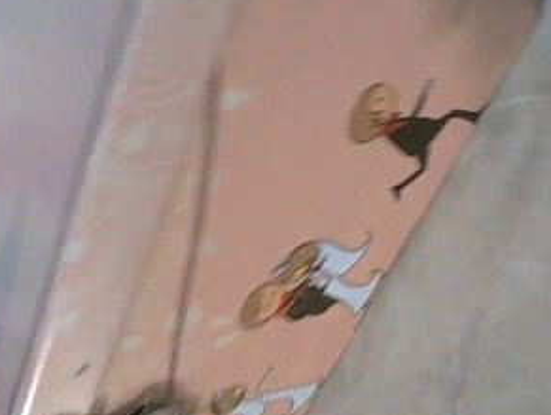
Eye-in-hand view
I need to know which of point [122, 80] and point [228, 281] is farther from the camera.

point [228, 281]

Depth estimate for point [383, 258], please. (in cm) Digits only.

17.7

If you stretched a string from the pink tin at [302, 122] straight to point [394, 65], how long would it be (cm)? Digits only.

2.1

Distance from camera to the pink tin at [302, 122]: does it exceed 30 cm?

Nope.

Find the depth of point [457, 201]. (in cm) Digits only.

16.7

